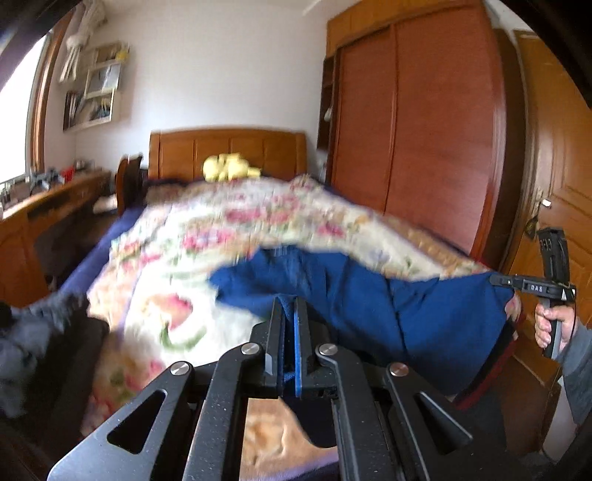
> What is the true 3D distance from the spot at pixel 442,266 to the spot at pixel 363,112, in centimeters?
roughly 122.4 cm
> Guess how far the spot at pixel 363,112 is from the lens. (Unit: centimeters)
roughly 134.3 cm
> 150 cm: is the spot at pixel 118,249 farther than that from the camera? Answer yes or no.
no
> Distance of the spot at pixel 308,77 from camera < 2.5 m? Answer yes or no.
yes
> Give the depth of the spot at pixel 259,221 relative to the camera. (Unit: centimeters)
roughly 104.8 cm
